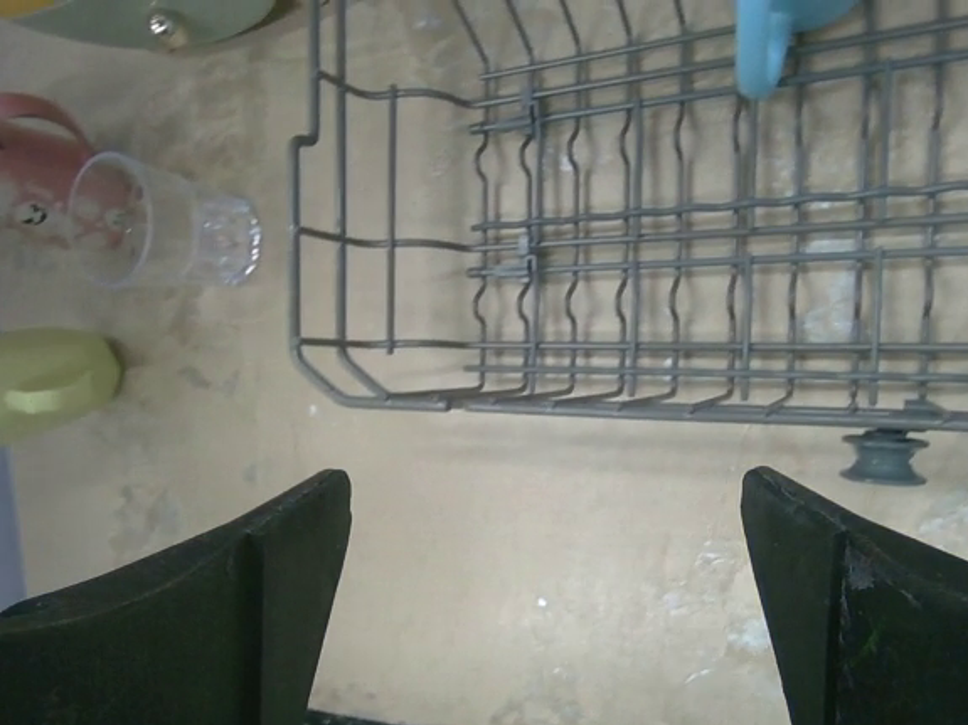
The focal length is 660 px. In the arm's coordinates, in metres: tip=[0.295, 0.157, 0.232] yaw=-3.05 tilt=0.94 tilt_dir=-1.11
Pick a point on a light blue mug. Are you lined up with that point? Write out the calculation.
Light blue mug: pixel (758, 42)
Where the gripper would land if lowered straight down: (735, 428)
Offset right in the picture ~ 0.022 m
Offset up in the picture ~ 0.163 m
Picture right, in the arm's axes = (cos(yaw), sin(yaw)) = (cos(-3.05), sin(-3.05)) = (-0.996, -0.091)
Picture up, in the arm's axes = (-sin(yaw), cos(yaw)) = (0.091, -0.996)
Move = offset right * picture right + offset up * picture up = 0.022 * (-0.996, -0.091) + 0.163 * (0.091, -0.996) = (-0.007, -0.164) m
Target = tip + move = (0.295, 0.157) + (-0.007, -0.164) = (0.288, -0.007) m
Distance to move = sqrt((-0.007)**2 + (-0.164)**2) = 0.164 m
Lined up (within 0.02 m)? 0.164 >= 0.02, so no
